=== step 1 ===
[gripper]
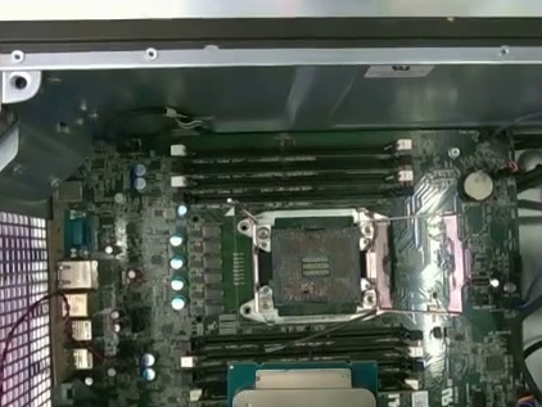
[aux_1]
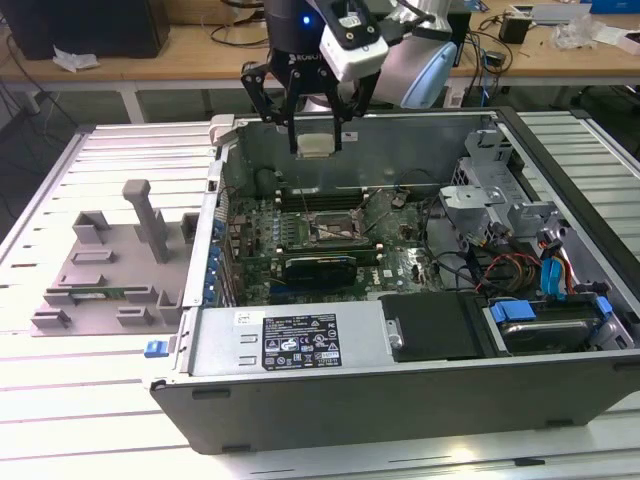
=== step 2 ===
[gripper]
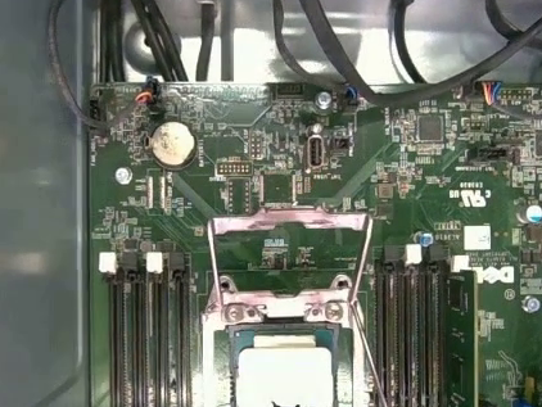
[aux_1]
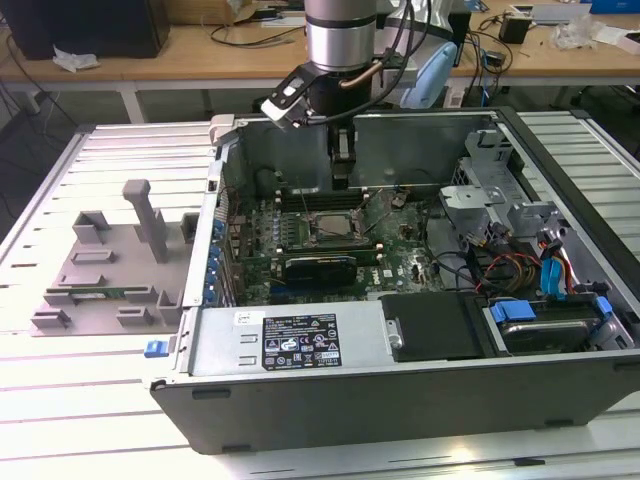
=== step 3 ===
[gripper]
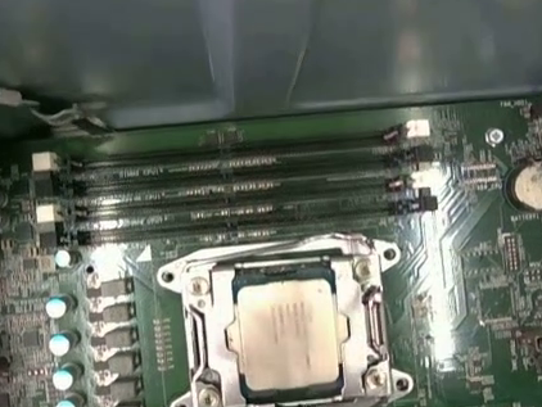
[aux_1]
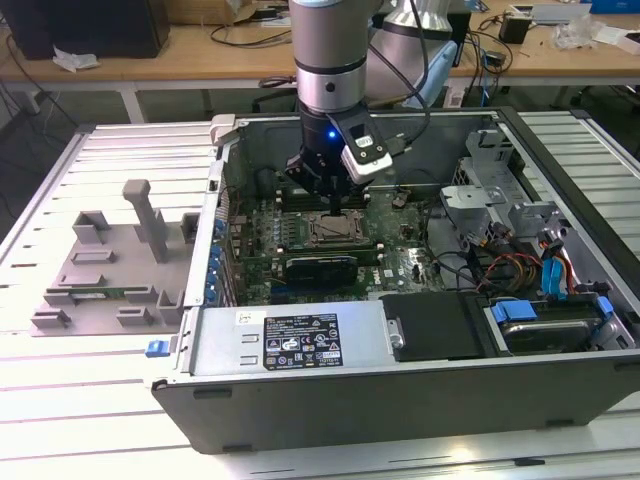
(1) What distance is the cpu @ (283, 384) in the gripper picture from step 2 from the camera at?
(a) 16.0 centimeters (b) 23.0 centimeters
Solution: b
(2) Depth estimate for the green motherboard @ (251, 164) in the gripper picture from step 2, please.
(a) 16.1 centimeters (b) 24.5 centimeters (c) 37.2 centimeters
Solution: b
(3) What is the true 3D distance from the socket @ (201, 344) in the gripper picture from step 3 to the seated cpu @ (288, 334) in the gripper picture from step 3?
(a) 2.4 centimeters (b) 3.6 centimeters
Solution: b
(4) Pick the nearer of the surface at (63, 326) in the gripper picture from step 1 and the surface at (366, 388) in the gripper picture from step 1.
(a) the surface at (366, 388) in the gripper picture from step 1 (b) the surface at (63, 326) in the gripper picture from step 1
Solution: a
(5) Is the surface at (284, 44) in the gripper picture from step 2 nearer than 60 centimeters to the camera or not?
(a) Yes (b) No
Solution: a
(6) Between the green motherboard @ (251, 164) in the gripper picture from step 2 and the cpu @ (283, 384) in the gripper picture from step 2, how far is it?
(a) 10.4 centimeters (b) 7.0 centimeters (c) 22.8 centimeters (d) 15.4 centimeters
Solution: a
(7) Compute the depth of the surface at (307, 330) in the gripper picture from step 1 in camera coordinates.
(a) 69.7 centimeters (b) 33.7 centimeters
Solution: b
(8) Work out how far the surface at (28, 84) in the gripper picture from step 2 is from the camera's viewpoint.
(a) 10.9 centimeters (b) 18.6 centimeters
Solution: b
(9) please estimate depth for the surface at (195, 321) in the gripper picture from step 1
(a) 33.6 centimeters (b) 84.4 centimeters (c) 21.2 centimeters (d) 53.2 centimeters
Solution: a
